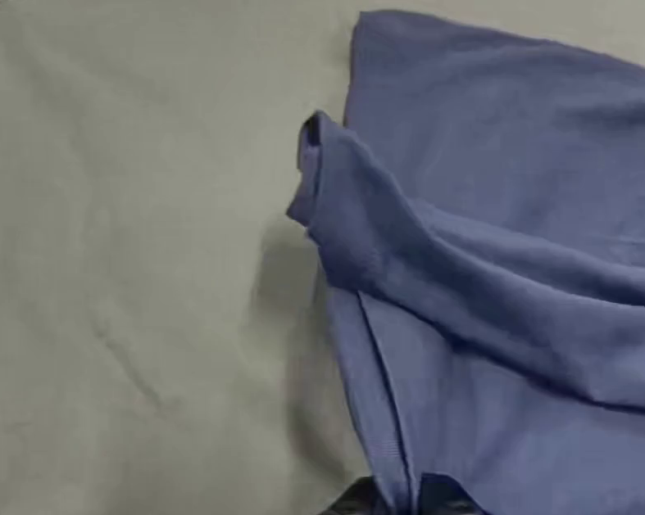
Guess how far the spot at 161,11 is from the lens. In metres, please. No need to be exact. About 0.30 metres.
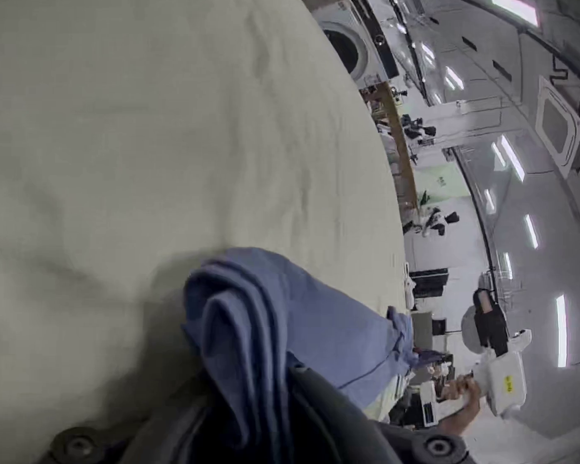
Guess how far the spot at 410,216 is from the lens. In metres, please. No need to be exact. About 4.28 metres.
